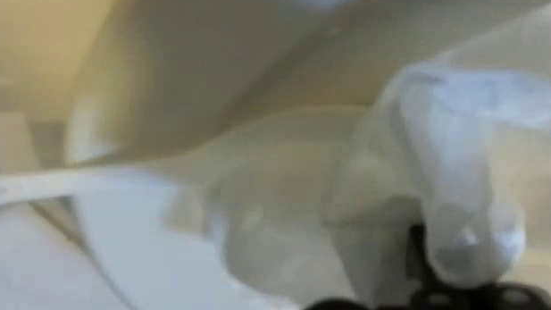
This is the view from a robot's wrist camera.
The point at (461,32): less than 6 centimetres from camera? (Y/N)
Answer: N
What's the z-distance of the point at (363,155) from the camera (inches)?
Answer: Estimated at 6.2 inches.
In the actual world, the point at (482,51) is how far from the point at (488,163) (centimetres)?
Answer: Approximately 2.5 centimetres.
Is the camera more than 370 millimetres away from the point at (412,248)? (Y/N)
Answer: N
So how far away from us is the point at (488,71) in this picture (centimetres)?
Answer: 14.5 centimetres, roughly.
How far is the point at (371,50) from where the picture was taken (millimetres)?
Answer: Its depth is about 149 millimetres.
